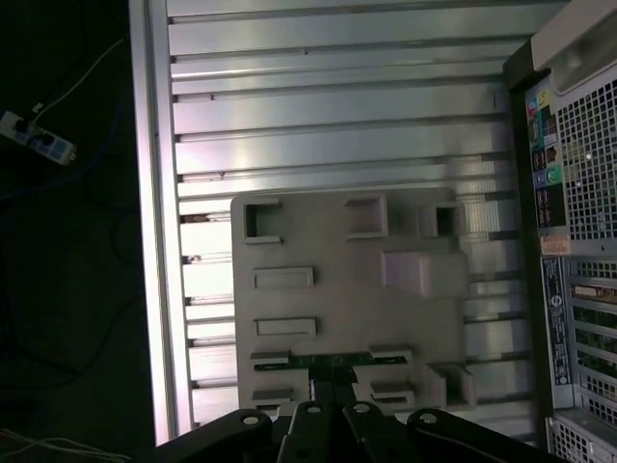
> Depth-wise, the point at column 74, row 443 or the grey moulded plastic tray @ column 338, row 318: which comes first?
The grey moulded plastic tray @ column 338, row 318 is nearer.
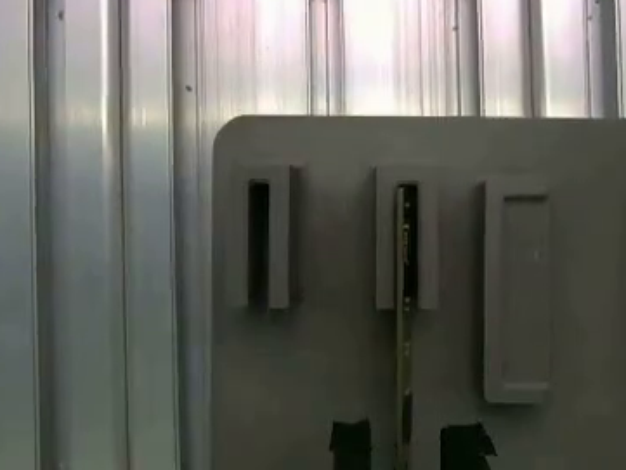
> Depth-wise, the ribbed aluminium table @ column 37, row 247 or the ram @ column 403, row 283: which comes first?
The ram is nearer.
